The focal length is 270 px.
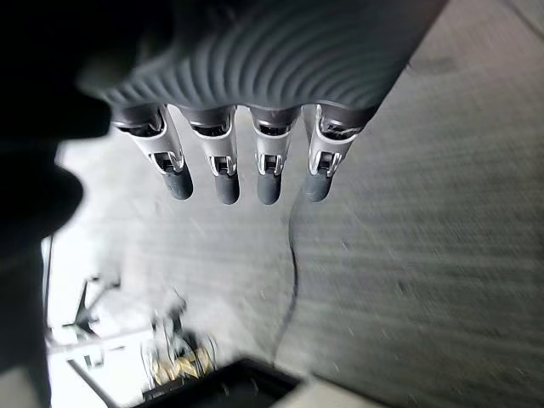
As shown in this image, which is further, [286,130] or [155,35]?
[286,130]

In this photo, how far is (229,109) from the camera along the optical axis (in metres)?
0.09

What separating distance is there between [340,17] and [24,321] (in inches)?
3.98

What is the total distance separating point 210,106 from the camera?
0.07 metres

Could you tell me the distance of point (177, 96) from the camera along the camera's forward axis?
60 mm

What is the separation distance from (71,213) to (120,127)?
3.7 centimetres

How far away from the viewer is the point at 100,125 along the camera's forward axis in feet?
0.21

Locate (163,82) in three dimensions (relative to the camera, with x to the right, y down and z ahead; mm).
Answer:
(-20, -28, 56)

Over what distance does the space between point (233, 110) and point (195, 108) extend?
31mm

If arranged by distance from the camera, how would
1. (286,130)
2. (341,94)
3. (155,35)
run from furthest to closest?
1. (286,130)
2. (341,94)
3. (155,35)

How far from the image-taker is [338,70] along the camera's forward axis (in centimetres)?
5.7

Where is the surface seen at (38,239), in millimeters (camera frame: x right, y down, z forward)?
(-51, 5, 62)

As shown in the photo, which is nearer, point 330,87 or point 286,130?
point 330,87

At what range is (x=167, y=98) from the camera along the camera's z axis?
0.199ft

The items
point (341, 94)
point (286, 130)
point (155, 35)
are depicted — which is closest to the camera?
point (155, 35)

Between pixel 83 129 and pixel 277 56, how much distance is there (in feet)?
0.15

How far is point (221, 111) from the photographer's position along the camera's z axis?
0.08 metres

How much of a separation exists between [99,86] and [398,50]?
0.198 feet

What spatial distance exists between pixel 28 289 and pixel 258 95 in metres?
0.08

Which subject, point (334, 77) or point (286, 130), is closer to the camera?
point (334, 77)

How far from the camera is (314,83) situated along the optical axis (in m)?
0.06

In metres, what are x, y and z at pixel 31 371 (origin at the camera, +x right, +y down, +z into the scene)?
(-0.095, 0.065, 0.112)

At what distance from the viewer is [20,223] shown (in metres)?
0.05
